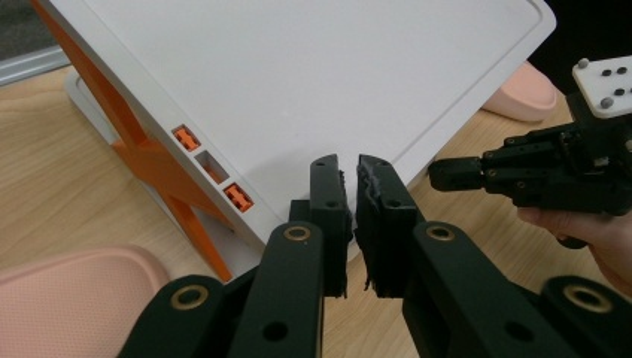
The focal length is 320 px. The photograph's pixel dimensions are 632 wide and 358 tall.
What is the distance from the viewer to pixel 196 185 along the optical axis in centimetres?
13.2

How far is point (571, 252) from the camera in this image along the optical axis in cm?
35.7

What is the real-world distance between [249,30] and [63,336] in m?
0.204

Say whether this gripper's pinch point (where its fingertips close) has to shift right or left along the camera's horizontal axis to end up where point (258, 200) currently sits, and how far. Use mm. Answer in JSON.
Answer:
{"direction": "left", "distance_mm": 27}

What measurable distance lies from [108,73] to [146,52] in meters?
0.015

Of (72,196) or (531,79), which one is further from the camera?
(531,79)

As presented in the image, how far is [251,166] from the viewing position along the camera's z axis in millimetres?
109

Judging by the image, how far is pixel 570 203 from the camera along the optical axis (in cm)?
21.6

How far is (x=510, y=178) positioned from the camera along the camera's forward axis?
239 millimetres

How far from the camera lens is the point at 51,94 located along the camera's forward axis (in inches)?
10.90

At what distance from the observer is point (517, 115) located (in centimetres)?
41.5

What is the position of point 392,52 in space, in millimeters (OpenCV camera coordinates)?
(36, -59, 152)

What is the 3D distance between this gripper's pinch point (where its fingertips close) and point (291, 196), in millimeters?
24

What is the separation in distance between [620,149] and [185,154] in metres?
0.251

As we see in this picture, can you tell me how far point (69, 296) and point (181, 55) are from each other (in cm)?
17.4

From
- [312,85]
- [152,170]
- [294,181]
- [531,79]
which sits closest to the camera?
[294,181]

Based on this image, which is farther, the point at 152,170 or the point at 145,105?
the point at 152,170

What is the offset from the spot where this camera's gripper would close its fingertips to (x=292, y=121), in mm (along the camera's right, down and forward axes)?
(-19, -24, 10)

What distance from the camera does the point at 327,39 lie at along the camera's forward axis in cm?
14.4

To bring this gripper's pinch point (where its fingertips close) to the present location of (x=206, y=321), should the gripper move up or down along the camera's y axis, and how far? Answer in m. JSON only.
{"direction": "down", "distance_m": 0.021}

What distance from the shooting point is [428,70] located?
0.153 m

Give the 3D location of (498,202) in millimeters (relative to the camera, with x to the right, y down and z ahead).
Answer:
(203, 25, 358)

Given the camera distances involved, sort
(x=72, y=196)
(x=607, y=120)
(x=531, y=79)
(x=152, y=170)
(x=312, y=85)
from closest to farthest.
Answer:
1. (x=312, y=85)
2. (x=152, y=170)
3. (x=607, y=120)
4. (x=72, y=196)
5. (x=531, y=79)

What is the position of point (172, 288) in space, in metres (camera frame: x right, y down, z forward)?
(-0.026, 0.020, 0.059)

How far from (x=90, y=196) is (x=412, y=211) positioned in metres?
0.265

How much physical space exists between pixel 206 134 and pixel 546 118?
1.624 feet
